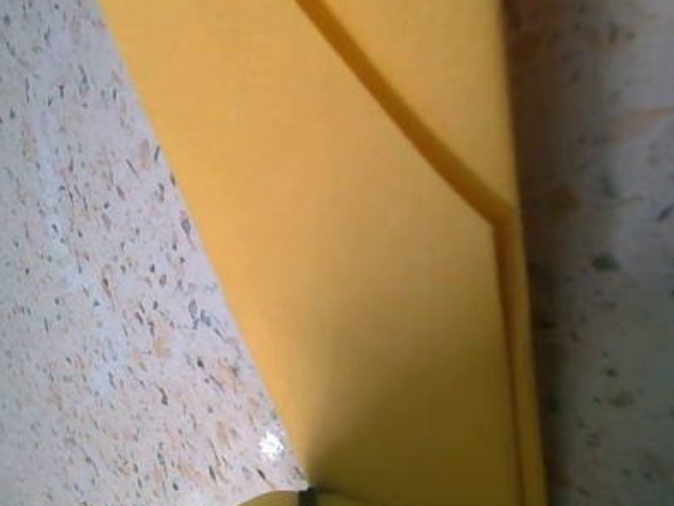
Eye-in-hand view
- distance from camera to point x=415, y=470: 7.5 cm
- lens-to-point x=71, y=407 distance: 17.1 cm
- point-to-point distance point x=71, y=407–point x=98, y=168: 8.0 cm
- sensor-to-point x=119, y=479 distance: 15.8 cm
